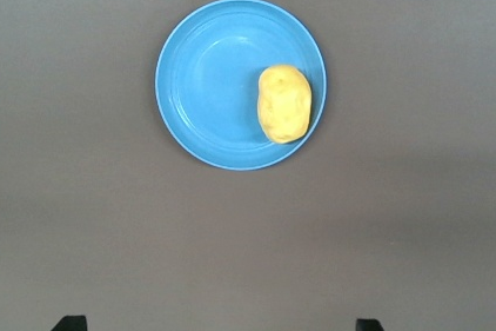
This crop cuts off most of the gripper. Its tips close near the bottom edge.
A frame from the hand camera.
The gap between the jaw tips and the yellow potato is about 0.371 meters.
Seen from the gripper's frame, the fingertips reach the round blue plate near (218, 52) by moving 0.030 meters to the left, 0.147 meters up and 0.400 meters forward.
